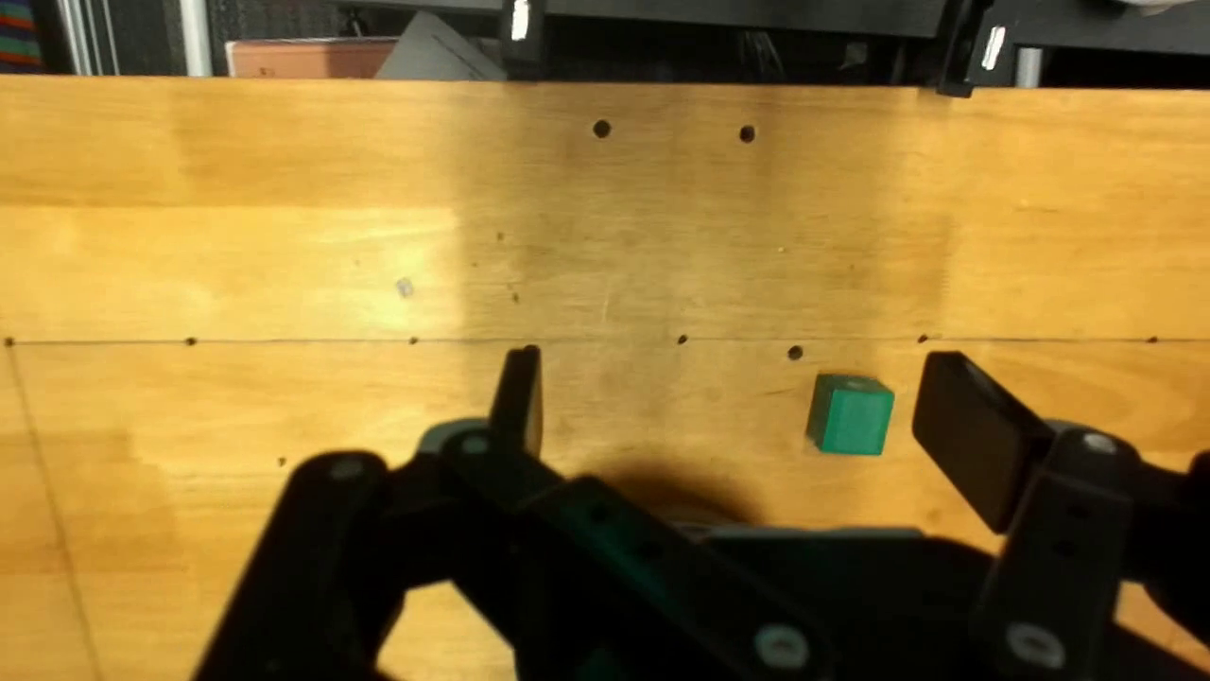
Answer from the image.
To grasp the block, the gripper must open about 4.5 cm.
The range from the camera to the block is 40.2 cm.
